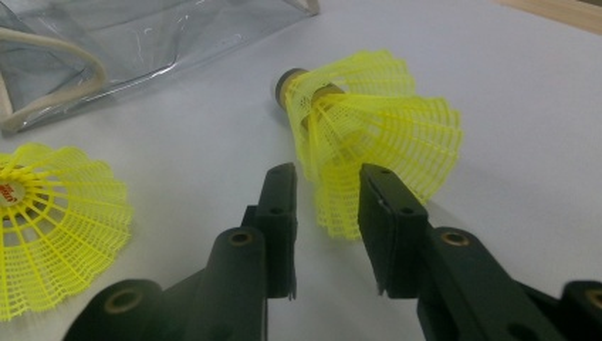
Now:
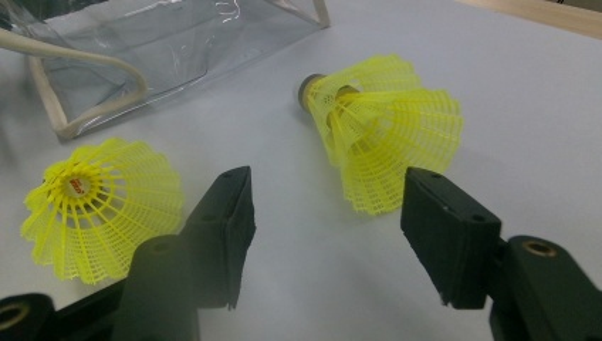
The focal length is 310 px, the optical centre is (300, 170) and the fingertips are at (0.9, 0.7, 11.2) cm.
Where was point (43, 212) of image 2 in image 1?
out of view
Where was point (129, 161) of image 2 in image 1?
[66, 167]
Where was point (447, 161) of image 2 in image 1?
[442, 178]
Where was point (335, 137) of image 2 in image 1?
[311, 146]
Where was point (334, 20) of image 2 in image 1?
[324, 7]
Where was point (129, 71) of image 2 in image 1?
[83, 57]
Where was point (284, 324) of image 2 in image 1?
out of view
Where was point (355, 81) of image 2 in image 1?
[340, 79]
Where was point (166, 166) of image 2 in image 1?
[110, 175]
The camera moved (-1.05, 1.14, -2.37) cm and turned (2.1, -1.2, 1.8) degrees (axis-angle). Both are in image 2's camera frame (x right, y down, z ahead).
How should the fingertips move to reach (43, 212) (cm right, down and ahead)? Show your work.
Same point in image 1: out of view, so can't triangulate
Depth ≈ 12.6 cm
Right of the camera ≈ -10.6 cm
Down from the camera ≈ 1.8 cm
From the fingertips = (right, down, depth) - fingertips = (-10.6, 1.8, 12.6) - (0.9, 0.7, 11.2) = (-11.5, 1.1, 1.4) cm
Between the fingers? no
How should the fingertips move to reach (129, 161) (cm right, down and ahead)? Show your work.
Same point in image 1: (66, 167)
Lens distortion: small
With the camera's turn undone = (66, 167) rotated by (-2.1, 1.2, -1.8) degrees = (76, 185)
Parallax in x = 76 - 129 = -53 px
Pixels from centre = 76 - 300 = -224 px
Depth = (focal length × move right - pixels from centre × move ahead) / parallax = (310 × (-1.05) - (-224) × (-2.37)) / (-53) = (-325.5 - 530.88) / (-53) = -856.38 / (-53) = 16.2 cm
Right of the camera = (x - centre x) × depth / focal length = (129 - 300) × 16.2 / 310 = -8.9 cm
Down from the camera = (y - centre y) × depth / focal length = (161 - 170) × 16.2 / 310 = -0.5 cm
From the fingertips = (right, down, depth) - fingertips = (-8.9, -0.5, 16.2) - (0.9, 0.7, 11.2) = (-9.8, -1.2, 5.0) cm
Between the fingers? no
